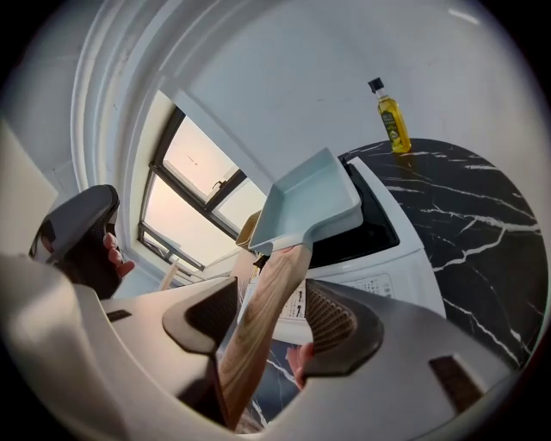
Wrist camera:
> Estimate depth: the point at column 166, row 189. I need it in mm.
Roughly 1420 mm from the viewpoint.
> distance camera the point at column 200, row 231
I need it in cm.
It's 188.6 cm away.
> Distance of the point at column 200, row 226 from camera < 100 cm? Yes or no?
no
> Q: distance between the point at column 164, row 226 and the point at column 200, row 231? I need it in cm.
84.6 cm or so.
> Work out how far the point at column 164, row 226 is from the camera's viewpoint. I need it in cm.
195.6 cm from the camera.
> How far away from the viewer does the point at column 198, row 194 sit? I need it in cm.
About 143.0 cm from the camera.
